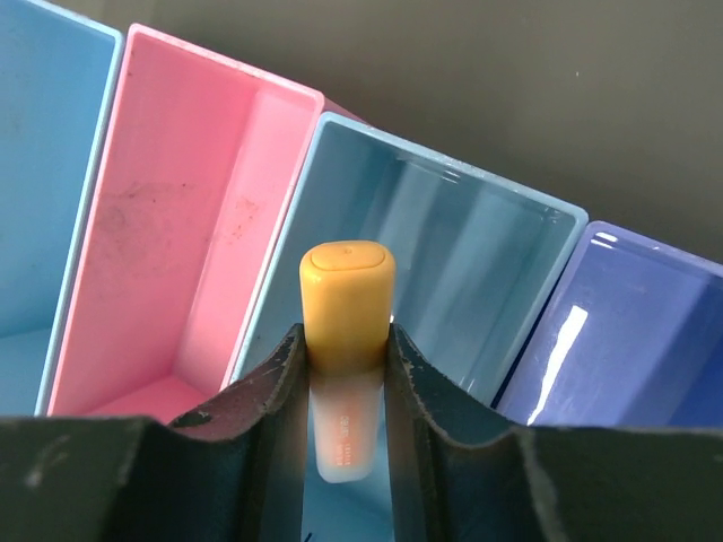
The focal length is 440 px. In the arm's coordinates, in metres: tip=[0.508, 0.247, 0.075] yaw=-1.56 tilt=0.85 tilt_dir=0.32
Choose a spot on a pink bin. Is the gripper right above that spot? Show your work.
Pink bin: pixel (209, 134)
Going straight down, the gripper lands at: (350, 334)
Error right in the picture ≈ -0.073 m
Error up in the picture ≈ 0.077 m
Picture right, in the arm's axes = (cos(yaw), sin(yaw)) = (cos(-1.56), sin(-1.56)) = (0.011, -1.000)
Picture up, in the arm's axes = (-sin(yaw), cos(yaw)) = (1.000, 0.011)
Move = error right × picture right + error up × picture up = -0.073 × (0.011, -1.000) + 0.077 × (1.000, 0.011) = (0.076, 0.074) m
Target = tip + move = (0.508, 0.247) + (0.076, 0.074) = (0.584, 0.321) m
Length of the move = √(0.076² + 0.074²) = 0.106 m
Lined up (within 0.02 m)? 0.106 ≥ 0.02, so no
